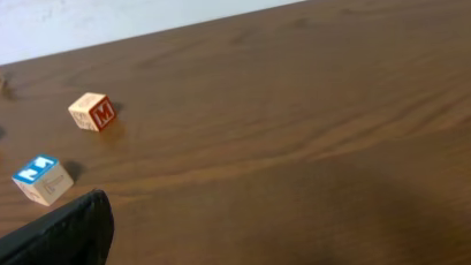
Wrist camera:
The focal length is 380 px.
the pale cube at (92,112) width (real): 1.6 inches
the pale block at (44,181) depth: 12.7 inches
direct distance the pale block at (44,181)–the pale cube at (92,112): 3.7 inches
